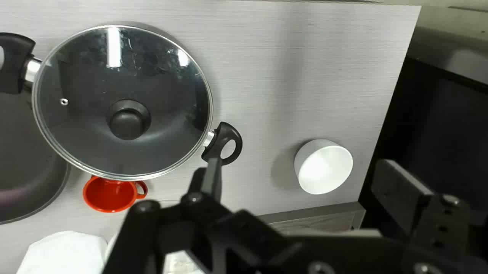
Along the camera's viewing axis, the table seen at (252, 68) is 54.8 cm out.
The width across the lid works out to 25.4 cm.
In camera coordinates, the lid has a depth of 37.3 cm.
